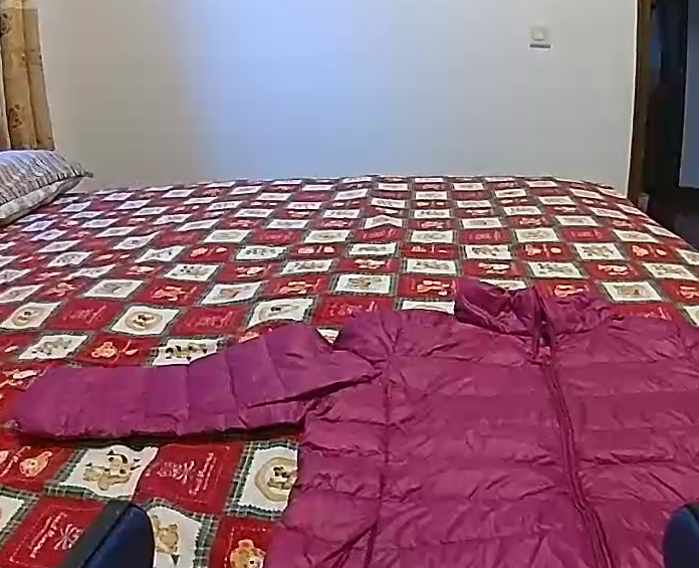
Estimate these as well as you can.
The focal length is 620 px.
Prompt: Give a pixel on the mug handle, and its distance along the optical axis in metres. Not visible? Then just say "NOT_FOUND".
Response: NOT_FOUND

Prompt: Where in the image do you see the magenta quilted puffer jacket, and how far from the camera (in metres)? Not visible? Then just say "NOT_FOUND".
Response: x=501, y=540, 0.3 metres

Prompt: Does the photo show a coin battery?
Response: No.

